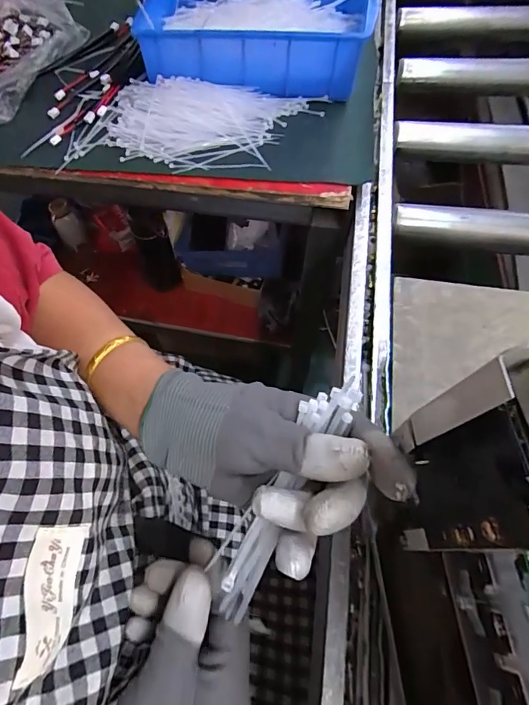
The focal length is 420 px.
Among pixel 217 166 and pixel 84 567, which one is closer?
pixel 84 567

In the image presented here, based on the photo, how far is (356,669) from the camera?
13.06 inches

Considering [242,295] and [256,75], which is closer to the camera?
[256,75]

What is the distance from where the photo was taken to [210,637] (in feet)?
0.92

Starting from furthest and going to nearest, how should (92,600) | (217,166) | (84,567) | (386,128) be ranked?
(386,128) → (217,166) → (92,600) → (84,567)

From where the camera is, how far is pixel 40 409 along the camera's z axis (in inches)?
8.80

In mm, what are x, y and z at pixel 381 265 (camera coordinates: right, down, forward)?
(119, -95, 452)

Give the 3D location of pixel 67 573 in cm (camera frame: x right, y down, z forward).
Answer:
(-10.8, 11.7, 23.7)

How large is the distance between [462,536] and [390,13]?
0.76 metres

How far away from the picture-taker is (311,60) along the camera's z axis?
469 millimetres

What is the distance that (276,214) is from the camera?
502mm

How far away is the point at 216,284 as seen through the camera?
83.7cm

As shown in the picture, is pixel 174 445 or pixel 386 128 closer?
pixel 174 445

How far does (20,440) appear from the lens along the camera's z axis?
208mm

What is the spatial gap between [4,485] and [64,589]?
0.07m

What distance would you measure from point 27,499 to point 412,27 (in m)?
0.87

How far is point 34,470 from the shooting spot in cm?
21.3

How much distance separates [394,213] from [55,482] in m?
0.45

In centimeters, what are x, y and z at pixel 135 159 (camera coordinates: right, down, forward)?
(-16.2, -24.4, 48.4)

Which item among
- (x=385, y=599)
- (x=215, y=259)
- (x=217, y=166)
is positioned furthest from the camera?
(x=215, y=259)

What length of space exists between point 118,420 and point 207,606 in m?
0.13

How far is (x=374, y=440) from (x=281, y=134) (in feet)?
1.34

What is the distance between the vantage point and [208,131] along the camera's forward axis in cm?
48.5
